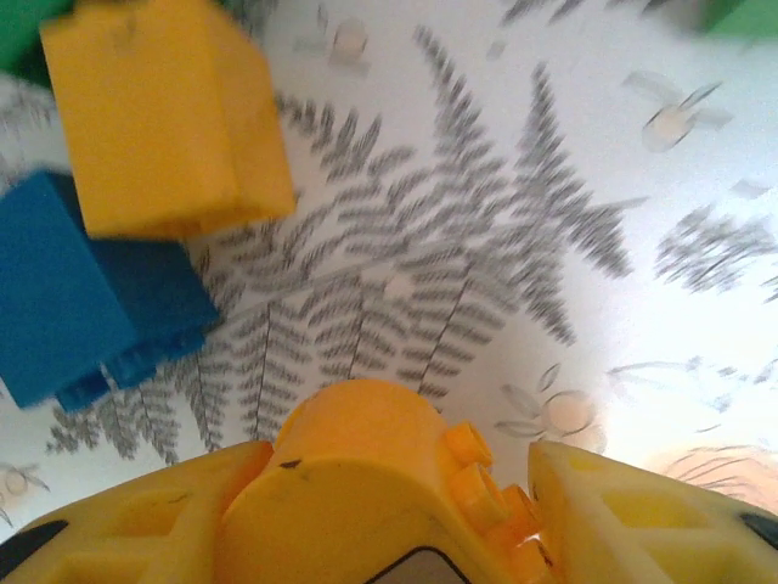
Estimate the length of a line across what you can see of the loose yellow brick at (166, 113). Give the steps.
Real size: about 4.4 cm
Edge pixels: (65, 137), (273, 90)
Apparent size = sqrt((273 - 65)^2 + (137 - 90)^2) = 213 px
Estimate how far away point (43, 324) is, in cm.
9.1
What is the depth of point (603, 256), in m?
0.106
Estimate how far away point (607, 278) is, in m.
0.106
